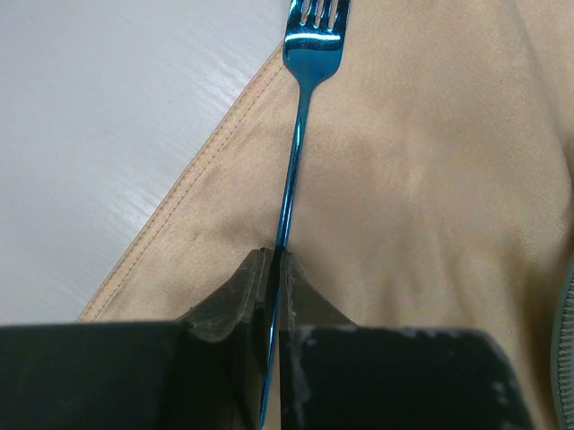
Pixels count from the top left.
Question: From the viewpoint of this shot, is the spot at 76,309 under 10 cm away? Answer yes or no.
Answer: No.

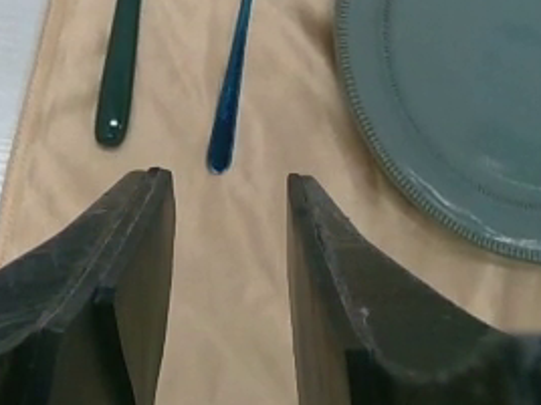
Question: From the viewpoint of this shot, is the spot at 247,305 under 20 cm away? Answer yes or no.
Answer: No.

